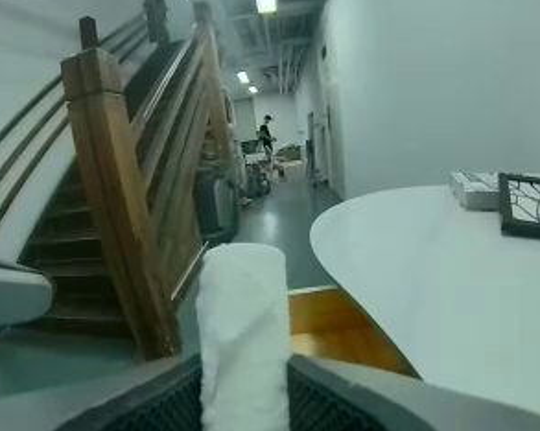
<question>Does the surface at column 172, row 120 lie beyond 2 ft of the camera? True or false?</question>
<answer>True</answer>
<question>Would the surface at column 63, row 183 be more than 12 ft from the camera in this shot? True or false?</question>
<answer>False</answer>
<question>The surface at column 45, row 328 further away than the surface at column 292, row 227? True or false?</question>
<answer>False</answer>
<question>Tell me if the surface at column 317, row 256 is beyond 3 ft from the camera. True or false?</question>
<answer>False</answer>
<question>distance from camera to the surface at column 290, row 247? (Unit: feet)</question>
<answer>~7.3 ft</answer>
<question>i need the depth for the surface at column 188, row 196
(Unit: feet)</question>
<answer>~6.4 ft</answer>
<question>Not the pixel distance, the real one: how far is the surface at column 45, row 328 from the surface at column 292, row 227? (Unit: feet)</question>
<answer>~7.0 ft</answer>
